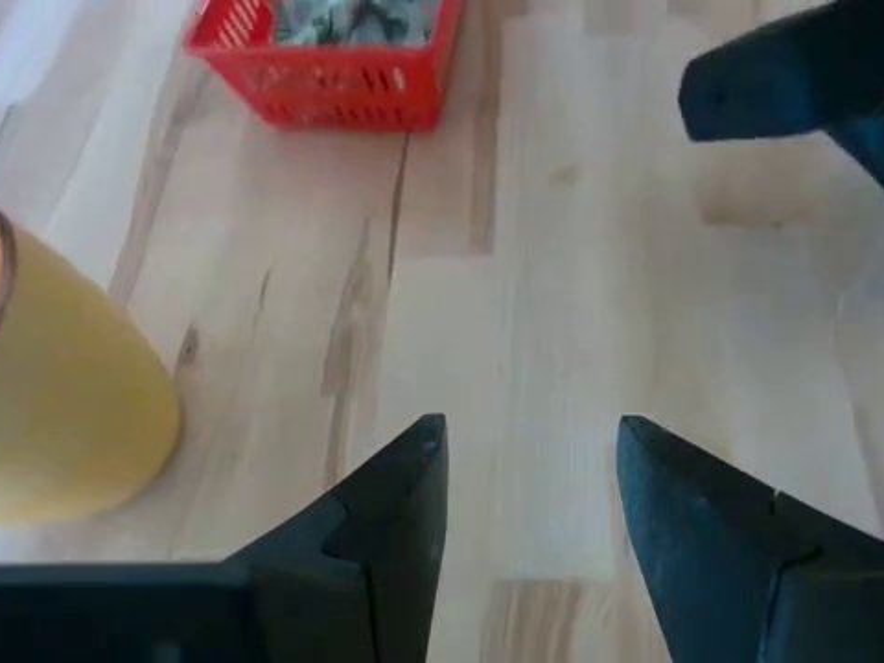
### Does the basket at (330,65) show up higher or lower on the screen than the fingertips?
higher

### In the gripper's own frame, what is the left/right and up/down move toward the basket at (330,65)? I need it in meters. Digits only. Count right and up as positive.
(-0.073, 0.078)

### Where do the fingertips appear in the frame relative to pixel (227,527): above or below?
above

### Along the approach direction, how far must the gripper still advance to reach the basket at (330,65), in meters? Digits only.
0.174

